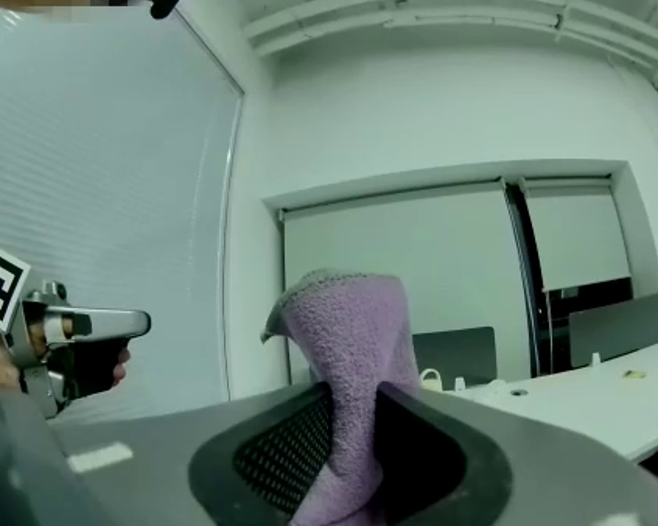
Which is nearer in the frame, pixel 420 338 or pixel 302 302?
pixel 302 302

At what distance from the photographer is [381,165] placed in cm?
112.5

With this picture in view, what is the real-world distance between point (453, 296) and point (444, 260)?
0.186 metres

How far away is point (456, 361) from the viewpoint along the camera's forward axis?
82.3 cm

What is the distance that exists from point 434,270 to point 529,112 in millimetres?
1088

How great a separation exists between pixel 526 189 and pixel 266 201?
1486 millimetres

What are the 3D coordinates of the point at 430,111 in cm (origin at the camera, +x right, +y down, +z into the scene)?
(54.0, -85.2, 110.5)

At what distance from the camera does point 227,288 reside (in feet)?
3.253

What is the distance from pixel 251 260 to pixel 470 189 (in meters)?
1.212

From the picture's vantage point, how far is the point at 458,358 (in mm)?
823

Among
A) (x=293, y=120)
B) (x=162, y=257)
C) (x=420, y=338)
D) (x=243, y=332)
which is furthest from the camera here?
(x=293, y=120)

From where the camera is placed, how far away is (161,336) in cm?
69.6

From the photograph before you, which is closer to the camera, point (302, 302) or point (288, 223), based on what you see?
point (302, 302)

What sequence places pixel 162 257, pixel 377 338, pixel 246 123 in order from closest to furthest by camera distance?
1. pixel 377 338
2. pixel 162 257
3. pixel 246 123

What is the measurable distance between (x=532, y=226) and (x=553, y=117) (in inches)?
26.62

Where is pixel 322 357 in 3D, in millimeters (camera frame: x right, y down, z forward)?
(-3, 42, 100)

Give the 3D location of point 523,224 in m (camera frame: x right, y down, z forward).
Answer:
(1.056, -0.220, 1.030)

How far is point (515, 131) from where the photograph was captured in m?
0.932

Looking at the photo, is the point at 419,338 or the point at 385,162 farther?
the point at 385,162

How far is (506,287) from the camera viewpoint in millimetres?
964

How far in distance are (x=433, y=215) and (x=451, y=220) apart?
3.98 inches

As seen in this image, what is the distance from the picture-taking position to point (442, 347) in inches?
33.59

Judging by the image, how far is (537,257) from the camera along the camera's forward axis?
97.7cm
